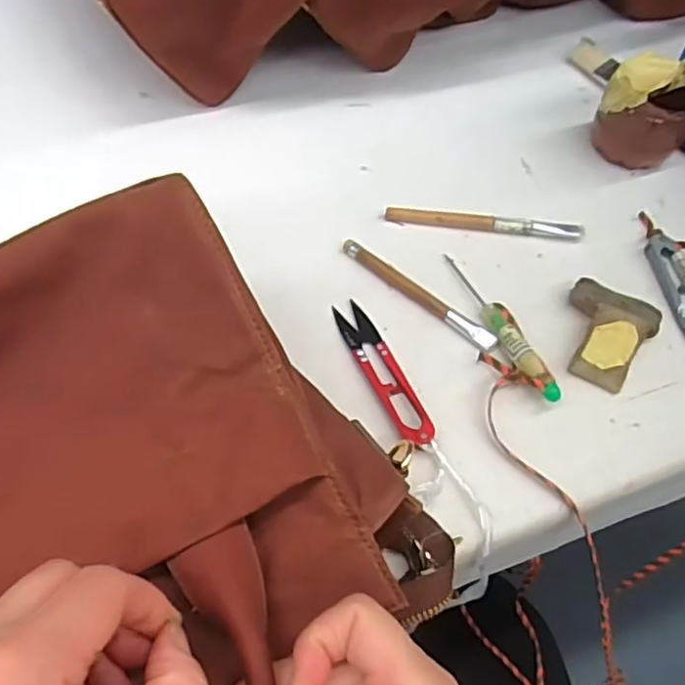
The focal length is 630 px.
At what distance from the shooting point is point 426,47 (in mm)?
535

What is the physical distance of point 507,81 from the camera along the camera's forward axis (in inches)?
20.39

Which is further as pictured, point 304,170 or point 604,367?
point 304,170

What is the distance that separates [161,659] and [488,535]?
6.61 inches

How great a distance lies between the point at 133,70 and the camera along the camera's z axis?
49.0cm

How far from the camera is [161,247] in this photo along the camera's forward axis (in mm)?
258

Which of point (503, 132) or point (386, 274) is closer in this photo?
point (386, 274)

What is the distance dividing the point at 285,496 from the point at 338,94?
1.116 ft

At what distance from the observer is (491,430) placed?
336 millimetres

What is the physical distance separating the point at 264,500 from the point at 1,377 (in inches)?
4.46

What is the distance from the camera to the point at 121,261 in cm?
25.5

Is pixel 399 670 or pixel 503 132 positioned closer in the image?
pixel 399 670

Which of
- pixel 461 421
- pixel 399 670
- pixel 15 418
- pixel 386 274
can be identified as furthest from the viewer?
pixel 386 274

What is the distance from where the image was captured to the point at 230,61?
0.440m

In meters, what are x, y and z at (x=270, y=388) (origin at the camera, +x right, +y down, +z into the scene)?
(-0.031, 0.020, 0.267)

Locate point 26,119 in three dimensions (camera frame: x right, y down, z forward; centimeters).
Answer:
(-21.8, -15.1, 44.7)

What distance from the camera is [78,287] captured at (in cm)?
25.0

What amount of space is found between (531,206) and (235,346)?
264 millimetres

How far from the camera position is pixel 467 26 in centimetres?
56.0

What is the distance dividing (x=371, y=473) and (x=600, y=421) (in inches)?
6.01

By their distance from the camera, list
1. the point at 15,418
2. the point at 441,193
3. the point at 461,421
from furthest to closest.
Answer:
the point at 441,193, the point at 461,421, the point at 15,418

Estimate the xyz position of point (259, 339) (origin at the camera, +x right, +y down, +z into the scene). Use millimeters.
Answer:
(-36, 0, 269)

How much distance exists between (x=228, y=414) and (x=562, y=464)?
181mm
